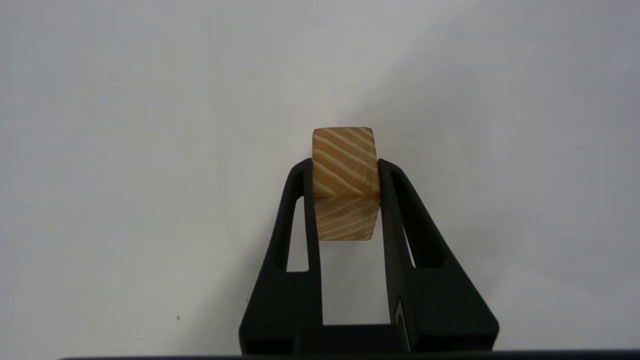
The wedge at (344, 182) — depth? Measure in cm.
11.9 centimetres from the camera.
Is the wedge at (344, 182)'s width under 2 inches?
Yep
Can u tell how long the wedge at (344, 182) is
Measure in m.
0.048 metres end to end.
